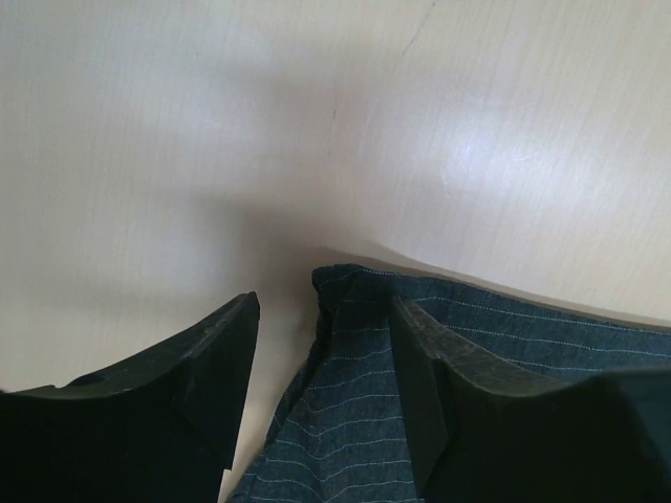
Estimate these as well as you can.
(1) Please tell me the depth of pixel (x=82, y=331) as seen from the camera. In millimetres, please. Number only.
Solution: 161
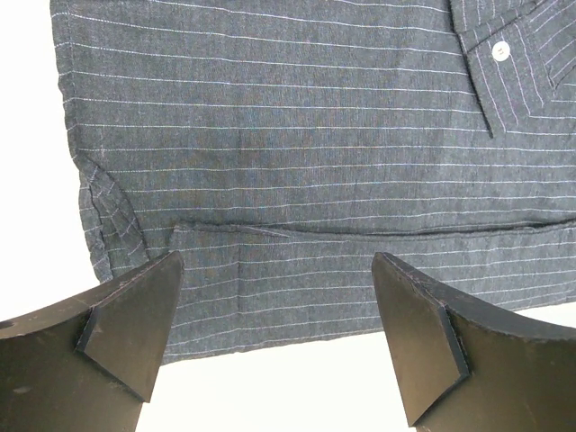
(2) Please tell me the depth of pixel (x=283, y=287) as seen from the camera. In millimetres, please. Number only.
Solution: 232
